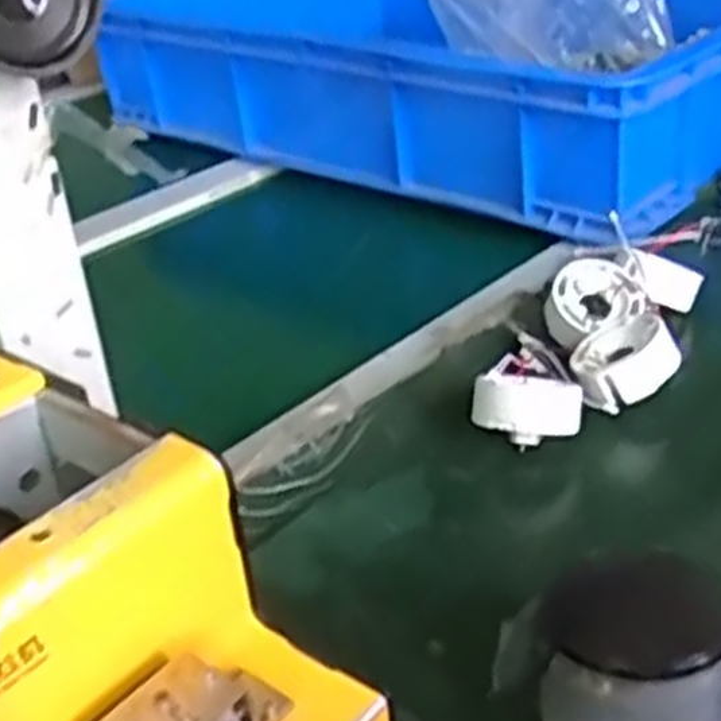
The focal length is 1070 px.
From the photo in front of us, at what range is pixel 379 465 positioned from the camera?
541 millimetres

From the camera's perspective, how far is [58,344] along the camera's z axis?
429mm

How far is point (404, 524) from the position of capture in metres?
0.51

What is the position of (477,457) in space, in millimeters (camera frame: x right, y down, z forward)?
(60, 49, 540)

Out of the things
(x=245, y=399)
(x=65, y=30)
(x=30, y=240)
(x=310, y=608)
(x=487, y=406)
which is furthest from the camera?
(x=245, y=399)

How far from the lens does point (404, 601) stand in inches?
18.26

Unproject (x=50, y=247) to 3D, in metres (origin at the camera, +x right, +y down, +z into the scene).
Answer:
(-0.116, -0.042, 0.416)

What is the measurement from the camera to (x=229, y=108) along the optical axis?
3.112ft

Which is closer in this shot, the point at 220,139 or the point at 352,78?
the point at 352,78

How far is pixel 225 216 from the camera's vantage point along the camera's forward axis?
1007 mm

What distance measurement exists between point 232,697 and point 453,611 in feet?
0.60

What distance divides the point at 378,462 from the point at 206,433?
2.136 feet

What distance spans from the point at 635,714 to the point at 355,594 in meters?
0.16

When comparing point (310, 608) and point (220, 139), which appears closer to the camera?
point (310, 608)

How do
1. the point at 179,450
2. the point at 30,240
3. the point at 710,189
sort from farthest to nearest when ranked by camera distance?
the point at 710,189, the point at 30,240, the point at 179,450

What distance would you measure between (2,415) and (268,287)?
0.68m

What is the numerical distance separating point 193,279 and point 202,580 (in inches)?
30.13

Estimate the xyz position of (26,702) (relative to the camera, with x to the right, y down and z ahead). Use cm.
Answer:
(-9.1, 9.3, 29.4)

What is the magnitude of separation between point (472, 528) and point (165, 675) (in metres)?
0.23

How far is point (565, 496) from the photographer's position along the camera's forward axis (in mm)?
544

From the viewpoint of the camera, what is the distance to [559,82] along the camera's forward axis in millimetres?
694

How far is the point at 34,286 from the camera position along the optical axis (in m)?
0.41

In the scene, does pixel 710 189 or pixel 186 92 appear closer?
pixel 710 189
